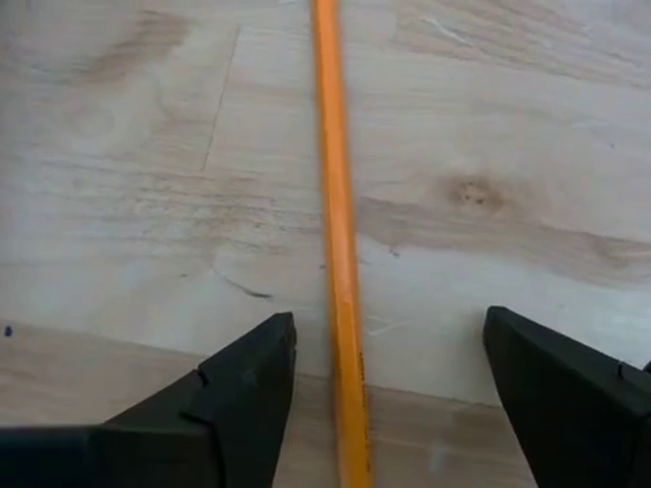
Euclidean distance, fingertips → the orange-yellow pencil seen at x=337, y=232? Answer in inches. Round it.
1 inch
